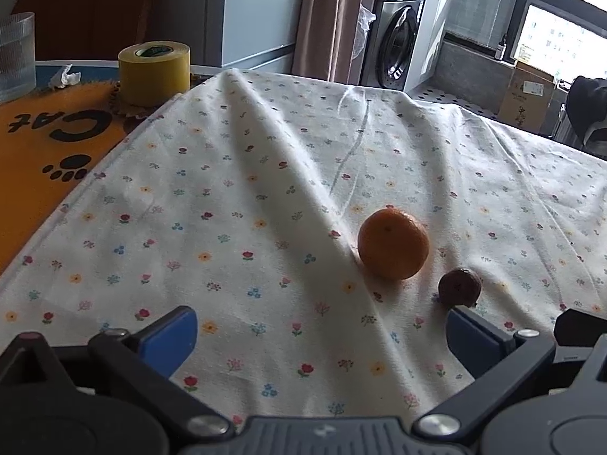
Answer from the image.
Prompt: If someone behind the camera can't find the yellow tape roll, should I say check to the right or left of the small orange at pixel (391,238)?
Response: Left

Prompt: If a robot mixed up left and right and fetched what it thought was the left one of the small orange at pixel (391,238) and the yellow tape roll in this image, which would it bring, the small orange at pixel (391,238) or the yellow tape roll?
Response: The small orange

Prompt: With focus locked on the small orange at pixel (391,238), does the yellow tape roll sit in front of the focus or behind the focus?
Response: Behind the focus

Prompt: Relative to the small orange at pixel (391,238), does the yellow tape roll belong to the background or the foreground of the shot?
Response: The background

